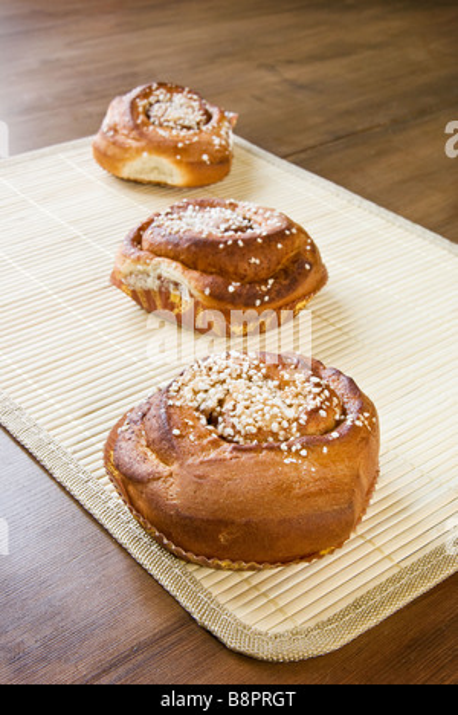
the golden brown bun at (249, 460) depth from viewpoint = 45.7 cm
the surface at (167, 445) range from camera = 46.8 cm
the surface at (106, 489) camera depth = 49.9 cm
range the surface at (173, 509) to the golden brown bun at (249, 460) = 3.3 cm
depth at the surface at (432, 608) = 45.7 cm
camera range to the surface at (173, 509) = 45.7 cm
the surface at (432, 608) / the surface at (106, 489) distance = 13.6 cm
